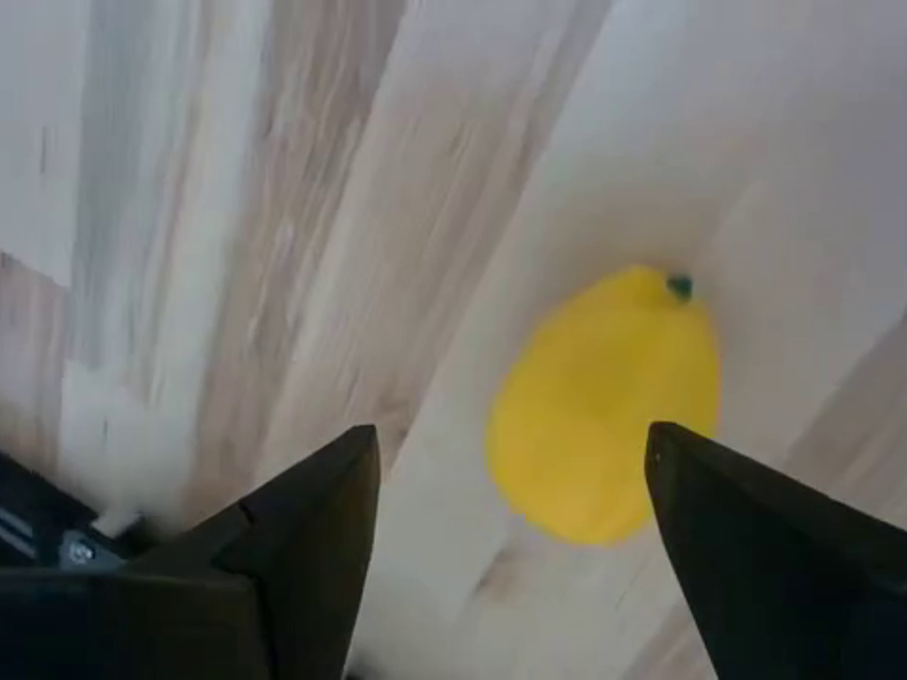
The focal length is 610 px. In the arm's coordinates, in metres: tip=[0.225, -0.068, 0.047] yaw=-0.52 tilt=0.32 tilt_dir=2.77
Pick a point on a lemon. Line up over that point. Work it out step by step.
Lemon: pixel (603, 403)
Where the gripper would land: (558, 347)
Error right in the image ≈ 0.013 m
Error up in the image ≈ -0.011 m
Image right, in the arm's axes = (cos(yaw), sin(yaw)) = (cos(-0.52), sin(-0.52)) = (0.868, -0.497)
Image up, in the arm's axes = (-sin(yaw), cos(yaw)) = (0.497, 0.868)
Move = error right · image right + error up · image up = 0.013 · (0.868, -0.497) + (-0.011) · (0.497, 0.868) = (0.006, -0.016) m
New position = tip + move = (0.225, -0.068) + (0.006, -0.016) = (0.231, -0.084) m
Length of the move = √(0.006² + (-0.016)²) = 0.017 m
Lined up before moving (within 0.02 m)? 0.017 < 0.02, so yes
